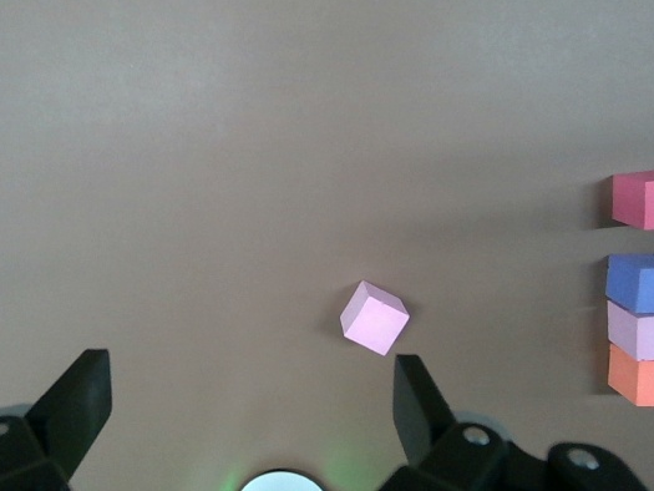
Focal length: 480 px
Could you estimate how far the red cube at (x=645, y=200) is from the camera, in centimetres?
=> Approximately 57.0 centimetres.
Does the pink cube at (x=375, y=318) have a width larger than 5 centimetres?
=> Yep.
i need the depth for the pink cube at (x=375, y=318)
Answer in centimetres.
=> Approximately 60.6 centimetres.
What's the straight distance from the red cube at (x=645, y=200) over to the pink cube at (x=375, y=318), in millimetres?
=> Approximately 352 millimetres.
